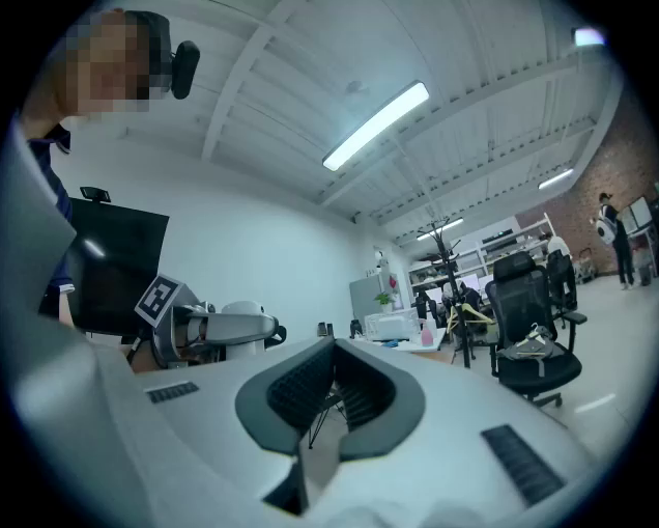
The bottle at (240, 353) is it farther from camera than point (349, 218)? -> no
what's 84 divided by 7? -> 12
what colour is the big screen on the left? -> black
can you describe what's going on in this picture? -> it's a fisheye view of a bright office or workshop space, with a gripper's dark jaws in the foreground. someone in a cap stands close by on the left near a big black screen, and desks, shelves and office chairs fill the right side. another person is standing further back near a brick wall.
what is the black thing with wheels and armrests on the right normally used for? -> sitting at a desk
